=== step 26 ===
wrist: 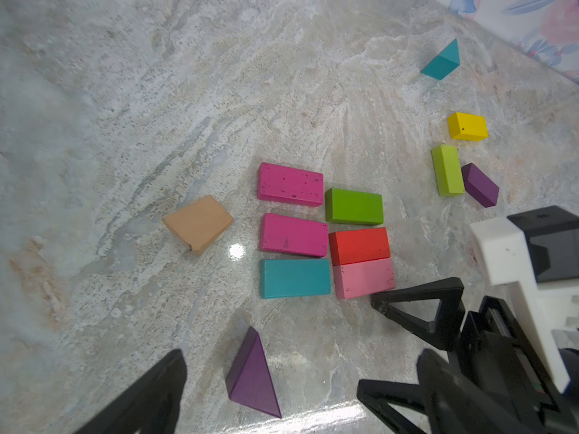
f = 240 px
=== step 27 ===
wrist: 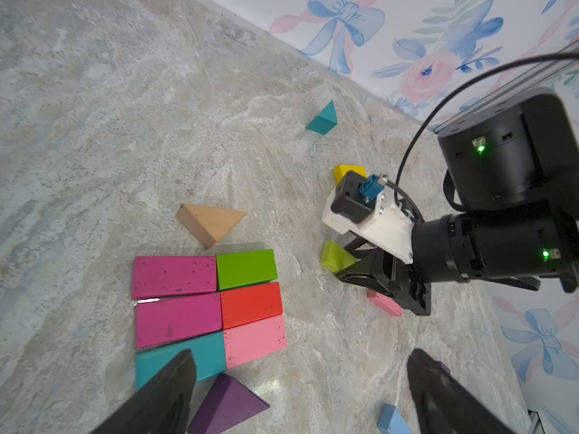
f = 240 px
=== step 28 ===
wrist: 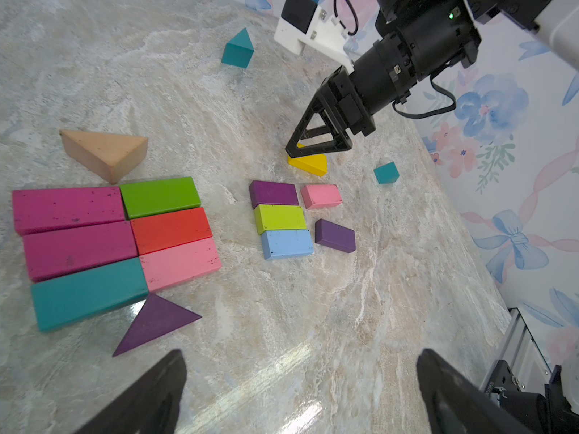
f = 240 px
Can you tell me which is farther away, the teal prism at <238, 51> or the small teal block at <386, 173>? The small teal block
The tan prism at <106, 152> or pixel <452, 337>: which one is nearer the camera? The tan prism at <106, 152>
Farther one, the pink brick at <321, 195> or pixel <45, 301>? The pink brick at <321, 195>
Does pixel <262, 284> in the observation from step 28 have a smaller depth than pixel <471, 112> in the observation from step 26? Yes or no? Yes
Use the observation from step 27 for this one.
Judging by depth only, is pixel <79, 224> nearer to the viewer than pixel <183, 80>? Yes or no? Yes
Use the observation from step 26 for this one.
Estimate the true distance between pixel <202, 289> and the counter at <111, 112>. 14.6 centimeters
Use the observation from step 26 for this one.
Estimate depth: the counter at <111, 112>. 19.8 centimeters
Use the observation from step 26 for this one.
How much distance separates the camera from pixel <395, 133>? 29.5 centimeters
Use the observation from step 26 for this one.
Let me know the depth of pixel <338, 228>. 24.4 centimeters
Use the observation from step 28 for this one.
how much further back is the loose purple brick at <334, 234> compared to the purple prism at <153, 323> 14.5 centimeters
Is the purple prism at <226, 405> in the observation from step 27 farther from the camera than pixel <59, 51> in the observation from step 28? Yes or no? No
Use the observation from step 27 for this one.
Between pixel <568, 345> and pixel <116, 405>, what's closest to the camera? Pixel <116, 405>
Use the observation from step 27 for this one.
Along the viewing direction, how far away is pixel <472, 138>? 16.1 centimeters
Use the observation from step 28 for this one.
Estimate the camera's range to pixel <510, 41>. 51.7 centimeters
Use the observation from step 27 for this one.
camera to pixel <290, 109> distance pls 35.7 centimeters
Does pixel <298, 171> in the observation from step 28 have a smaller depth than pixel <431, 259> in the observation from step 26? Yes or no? No
